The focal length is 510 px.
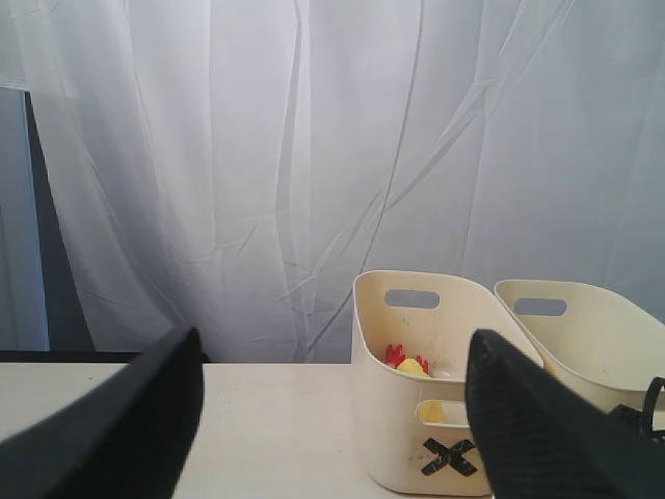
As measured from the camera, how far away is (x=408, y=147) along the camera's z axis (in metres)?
0.767

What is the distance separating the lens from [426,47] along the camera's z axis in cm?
71.6

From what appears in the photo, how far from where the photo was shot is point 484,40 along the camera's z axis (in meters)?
0.719

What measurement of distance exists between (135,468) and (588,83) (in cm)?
82.2

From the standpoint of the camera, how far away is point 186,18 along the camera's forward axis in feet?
2.272

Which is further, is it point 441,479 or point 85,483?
point 441,479

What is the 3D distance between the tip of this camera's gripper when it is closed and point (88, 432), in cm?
5.8

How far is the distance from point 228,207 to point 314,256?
0.158 meters

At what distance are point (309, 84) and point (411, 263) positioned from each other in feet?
1.085

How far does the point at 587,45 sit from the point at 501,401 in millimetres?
772

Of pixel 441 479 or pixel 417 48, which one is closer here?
pixel 441 479

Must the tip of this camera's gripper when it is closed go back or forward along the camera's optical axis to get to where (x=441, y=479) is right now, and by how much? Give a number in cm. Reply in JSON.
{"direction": "forward", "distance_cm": 38.4}

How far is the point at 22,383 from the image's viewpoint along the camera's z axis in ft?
2.051

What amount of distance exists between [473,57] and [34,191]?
2.482 feet

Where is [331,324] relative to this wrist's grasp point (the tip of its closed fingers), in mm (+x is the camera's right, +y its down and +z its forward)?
(-1, 138, 762)

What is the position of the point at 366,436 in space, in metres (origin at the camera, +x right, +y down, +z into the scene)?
(0.036, 0.215, 0.529)

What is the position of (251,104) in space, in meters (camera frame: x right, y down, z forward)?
(-0.114, -0.174, 0.735)

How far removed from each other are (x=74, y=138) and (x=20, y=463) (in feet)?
2.723

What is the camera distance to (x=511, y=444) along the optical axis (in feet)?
0.309

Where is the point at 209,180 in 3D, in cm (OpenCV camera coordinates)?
(-18.6, -7.0, 78.2)

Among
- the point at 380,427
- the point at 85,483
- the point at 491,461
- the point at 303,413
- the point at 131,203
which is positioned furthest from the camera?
the point at 131,203

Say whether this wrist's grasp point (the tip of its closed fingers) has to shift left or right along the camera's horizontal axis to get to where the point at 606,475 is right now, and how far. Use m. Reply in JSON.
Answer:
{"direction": "right", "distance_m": 0.033}

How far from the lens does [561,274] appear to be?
0.876 m

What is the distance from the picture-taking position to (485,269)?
86.0 cm

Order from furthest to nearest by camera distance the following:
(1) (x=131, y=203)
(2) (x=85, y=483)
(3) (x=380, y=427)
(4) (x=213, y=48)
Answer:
(1) (x=131, y=203) → (4) (x=213, y=48) → (3) (x=380, y=427) → (2) (x=85, y=483)

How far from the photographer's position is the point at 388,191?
2.594 feet

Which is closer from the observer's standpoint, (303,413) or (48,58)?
(303,413)
